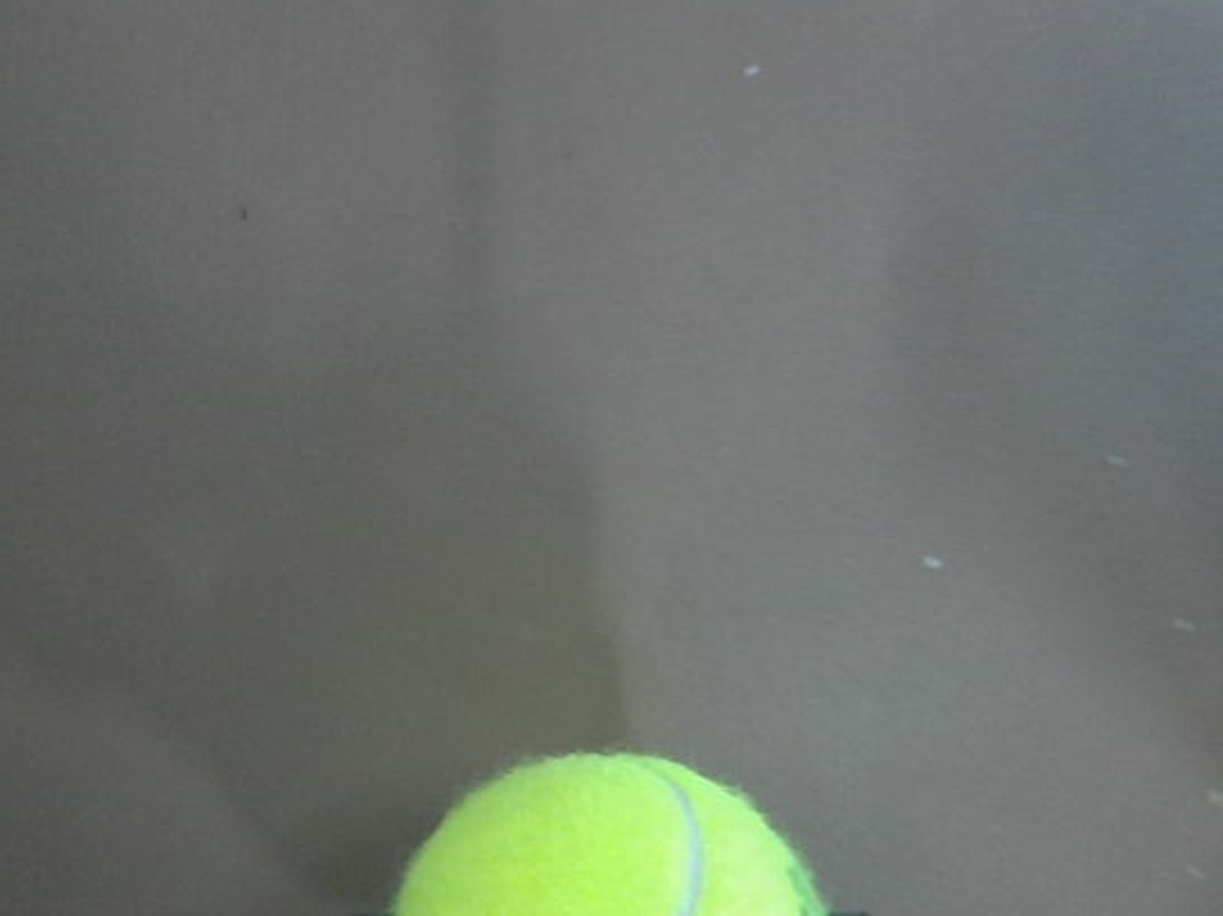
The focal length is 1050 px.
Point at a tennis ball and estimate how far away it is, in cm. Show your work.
Position in the image: (584, 842)
Opposite edges: (423, 843), (787, 843)
Size in pixels = 787 - 423 = 364 px
Real size ≈ 5.5 cm
Depth = focal length × real size / size in pixels = 1050 × 5.5 / 364 = 15.9 cm
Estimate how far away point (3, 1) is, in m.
0.17
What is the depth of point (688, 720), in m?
0.19
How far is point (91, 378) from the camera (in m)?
0.18
